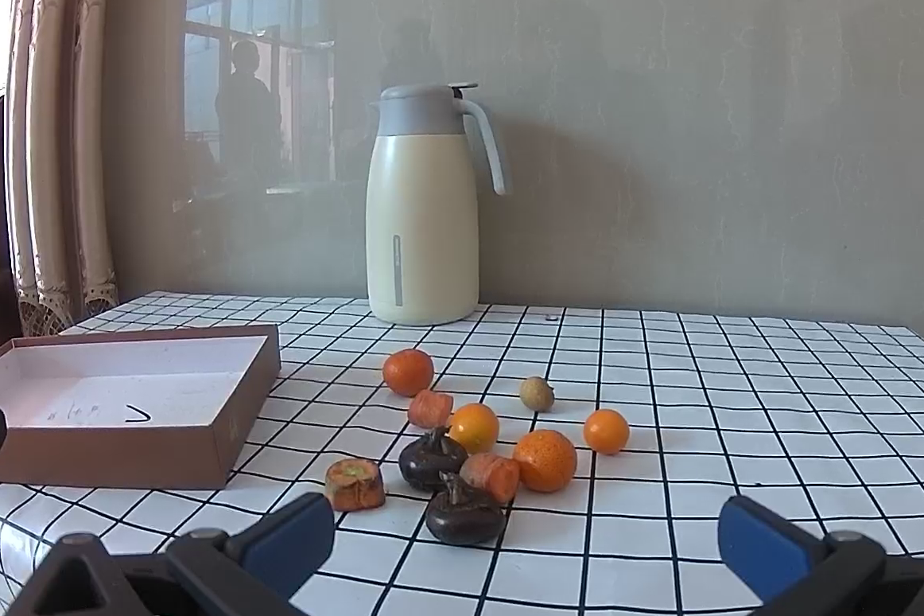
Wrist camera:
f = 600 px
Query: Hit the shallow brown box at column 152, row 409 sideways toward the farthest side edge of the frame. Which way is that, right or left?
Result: Right
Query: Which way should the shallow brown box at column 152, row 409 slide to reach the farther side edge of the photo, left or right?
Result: Right
